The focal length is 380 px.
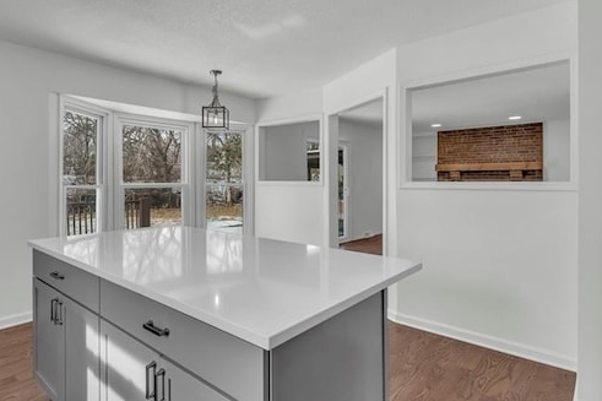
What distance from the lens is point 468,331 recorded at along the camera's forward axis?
2.79 metres

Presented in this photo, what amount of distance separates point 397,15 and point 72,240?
7.93 ft

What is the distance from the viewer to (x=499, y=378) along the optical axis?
2.29 metres

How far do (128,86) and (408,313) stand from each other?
136 inches

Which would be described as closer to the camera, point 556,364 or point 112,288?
point 112,288

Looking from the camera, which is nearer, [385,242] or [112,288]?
[112,288]

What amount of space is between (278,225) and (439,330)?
106 inches

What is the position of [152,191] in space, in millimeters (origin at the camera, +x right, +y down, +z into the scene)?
(-1776, -113, 4660)

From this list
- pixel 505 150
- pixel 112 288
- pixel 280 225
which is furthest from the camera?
pixel 505 150

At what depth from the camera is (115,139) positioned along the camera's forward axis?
426cm

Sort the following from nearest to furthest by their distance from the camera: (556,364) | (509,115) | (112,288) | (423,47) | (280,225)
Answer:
(112,288), (556,364), (423,47), (280,225), (509,115)

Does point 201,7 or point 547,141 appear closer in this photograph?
point 201,7

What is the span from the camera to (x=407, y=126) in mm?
3092

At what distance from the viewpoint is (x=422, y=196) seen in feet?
9.89

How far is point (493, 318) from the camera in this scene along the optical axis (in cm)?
267

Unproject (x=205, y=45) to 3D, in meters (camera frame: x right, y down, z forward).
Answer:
(-0.79, -1.29, 3.14)

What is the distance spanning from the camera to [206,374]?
3.56 ft

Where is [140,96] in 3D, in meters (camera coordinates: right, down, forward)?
(-1.68, -1.10, 4.01)

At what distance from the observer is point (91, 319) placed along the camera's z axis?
1.61 m

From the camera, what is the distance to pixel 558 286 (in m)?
2.37

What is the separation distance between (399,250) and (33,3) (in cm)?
310

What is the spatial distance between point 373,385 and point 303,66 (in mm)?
3075

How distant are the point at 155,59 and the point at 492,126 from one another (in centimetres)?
636
